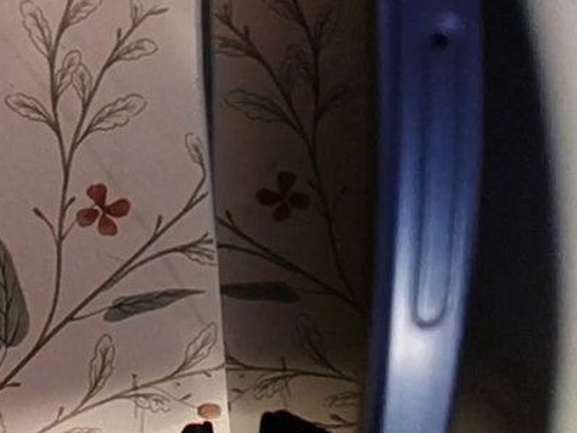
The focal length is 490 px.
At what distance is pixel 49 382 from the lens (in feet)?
0.383

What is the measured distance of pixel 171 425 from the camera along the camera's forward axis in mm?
135

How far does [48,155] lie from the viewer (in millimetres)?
117

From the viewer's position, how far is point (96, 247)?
0.124 meters

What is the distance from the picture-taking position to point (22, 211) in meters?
0.113

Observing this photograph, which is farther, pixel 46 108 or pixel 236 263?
pixel 236 263

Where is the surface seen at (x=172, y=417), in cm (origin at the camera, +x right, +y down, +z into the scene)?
(-3.4, 6.1, 13.6)

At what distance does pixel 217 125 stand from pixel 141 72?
28 mm

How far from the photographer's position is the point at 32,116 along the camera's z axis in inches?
4.50

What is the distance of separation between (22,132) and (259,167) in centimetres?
6.8

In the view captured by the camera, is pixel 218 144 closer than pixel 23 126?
No

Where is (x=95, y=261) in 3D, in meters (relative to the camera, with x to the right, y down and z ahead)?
(-0.052, 0.012, 0.124)

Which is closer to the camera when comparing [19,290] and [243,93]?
[19,290]

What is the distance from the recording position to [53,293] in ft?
0.387

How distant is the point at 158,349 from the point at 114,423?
0.086 ft

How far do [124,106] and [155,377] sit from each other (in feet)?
0.255

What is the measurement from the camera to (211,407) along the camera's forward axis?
142mm

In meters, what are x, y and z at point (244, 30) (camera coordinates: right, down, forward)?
(-0.013, -0.056, 0.139)

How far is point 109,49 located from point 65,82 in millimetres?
16

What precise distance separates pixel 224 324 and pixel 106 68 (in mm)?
82

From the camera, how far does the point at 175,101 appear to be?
5.35 inches
